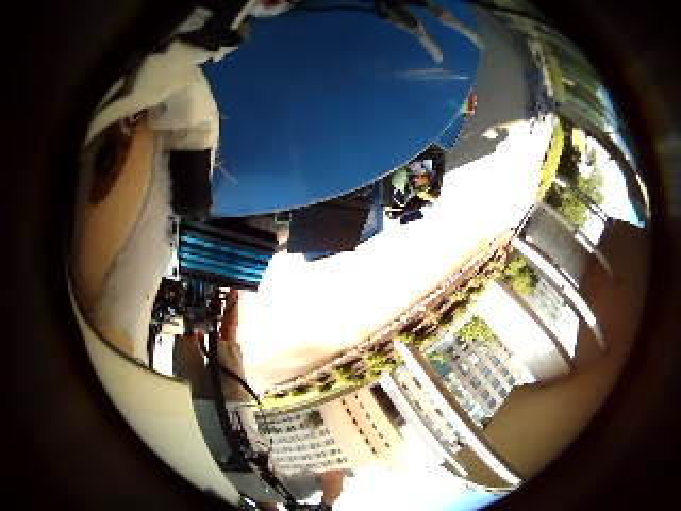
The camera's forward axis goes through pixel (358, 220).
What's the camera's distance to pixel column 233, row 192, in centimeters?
21.8 cm
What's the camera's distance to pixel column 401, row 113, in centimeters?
26.7 cm
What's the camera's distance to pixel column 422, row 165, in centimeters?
109.4 cm
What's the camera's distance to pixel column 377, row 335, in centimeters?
365.1 cm
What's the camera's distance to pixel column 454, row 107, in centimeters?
30.1 cm
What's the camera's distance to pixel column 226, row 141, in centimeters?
17.1 cm
